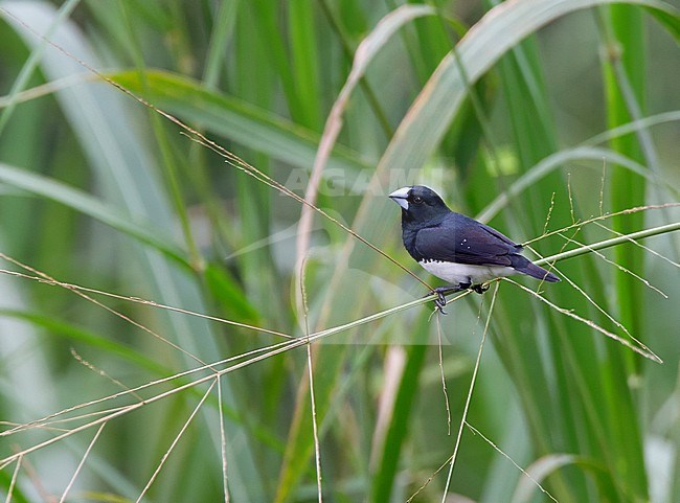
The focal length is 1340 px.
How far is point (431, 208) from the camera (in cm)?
72.4
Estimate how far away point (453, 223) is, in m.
0.717
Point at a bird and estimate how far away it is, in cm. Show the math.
Pixel: (458, 244)
Edge pixels: (389, 196), (554, 281)
Size in pixels = √((554 − 389)² + (281 − 196)²) = 186 px
Actual size ≈ 10.0 cm
Distance from the camera = focal length × actual size / size in pixels = 1340 × 10.0 / 186 = 72.0 cm
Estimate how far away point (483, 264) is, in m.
0.716
